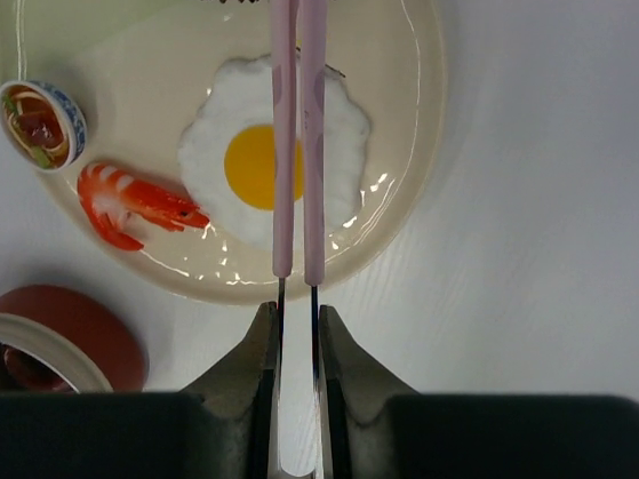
the surface at <341, 42> range from camera:
18 cm.
camera-to-surface at <329, 137> distance:
19 cm.
closer to viewer the surface at <528, 214> vs the surface at <103, 265>:
The surface at <528, 214>.
true distance the surface at <143, 177> to the surface at <482, 2>:
17 cm.
